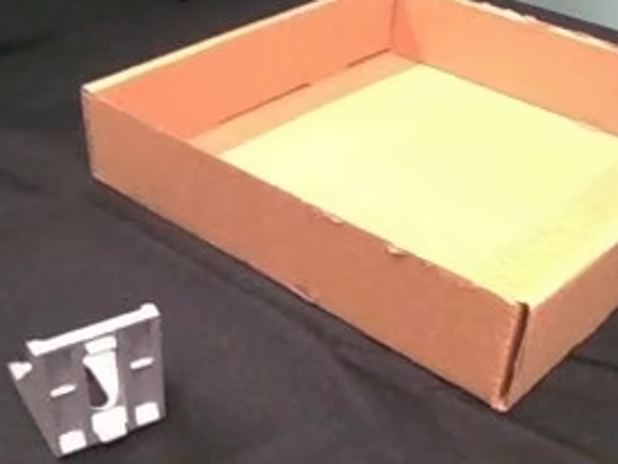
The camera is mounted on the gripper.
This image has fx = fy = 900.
How much farther away does pixel x=210, y=55 sit than pixel x=42, y=394 in cm? 16.7cm
How much farther away does pixel x=532, y=219 sit than pixel x=366, y=396 in cm? 9.0cm
How much farther away does pixel x=301, y=178 sit than pixel x=380, y=390 in cm? 10.4cm
Would you say pixel x=219, y=369 lies more than 50cm from where the camera is? (Y/N) N
